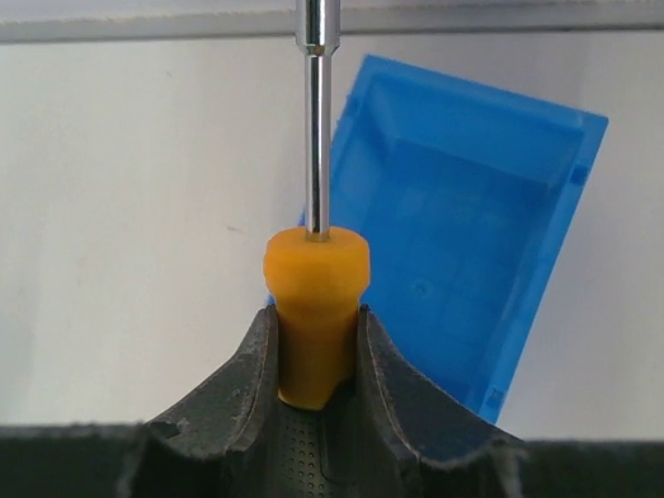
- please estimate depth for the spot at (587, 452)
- 3.3 centimetres
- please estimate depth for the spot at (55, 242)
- 51.8 centimetres
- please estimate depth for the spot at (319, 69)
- 12.7 centimetres
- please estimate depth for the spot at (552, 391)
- 39.7 centimetres
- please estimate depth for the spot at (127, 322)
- 48.7 centimetres
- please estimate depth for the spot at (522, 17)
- 45.2 centimetres
